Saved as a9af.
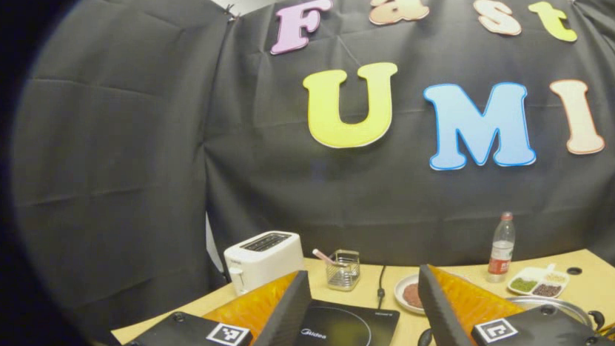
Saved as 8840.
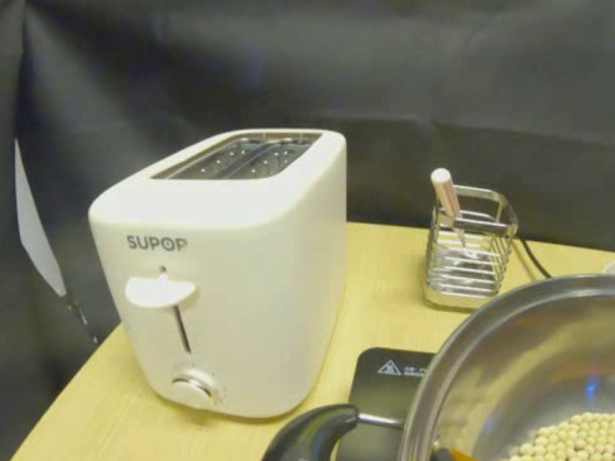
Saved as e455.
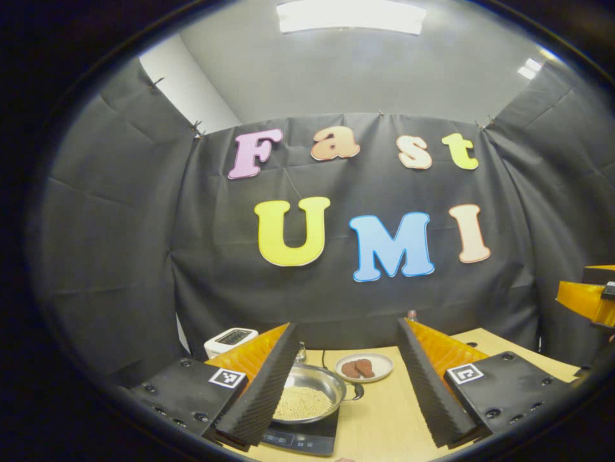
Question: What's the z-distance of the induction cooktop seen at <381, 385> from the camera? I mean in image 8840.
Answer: 22.4 centimetres

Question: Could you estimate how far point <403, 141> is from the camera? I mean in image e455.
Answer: 98.1 centimetres

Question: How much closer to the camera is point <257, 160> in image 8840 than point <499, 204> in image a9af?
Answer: 26.2 centimetres

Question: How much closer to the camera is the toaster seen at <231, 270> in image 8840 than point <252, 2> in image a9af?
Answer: 160.4 centimetres

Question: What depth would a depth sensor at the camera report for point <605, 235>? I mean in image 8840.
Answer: 50.6 centimetres

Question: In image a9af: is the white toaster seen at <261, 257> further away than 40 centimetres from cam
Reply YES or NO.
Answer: YES

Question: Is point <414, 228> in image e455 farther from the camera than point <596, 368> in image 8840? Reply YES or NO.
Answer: YES

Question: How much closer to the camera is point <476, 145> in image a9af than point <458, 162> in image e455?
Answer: 28.5 centimetres

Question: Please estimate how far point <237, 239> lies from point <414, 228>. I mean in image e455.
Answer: 85.0 centimetres

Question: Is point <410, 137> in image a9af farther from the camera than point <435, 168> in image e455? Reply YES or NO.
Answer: NO

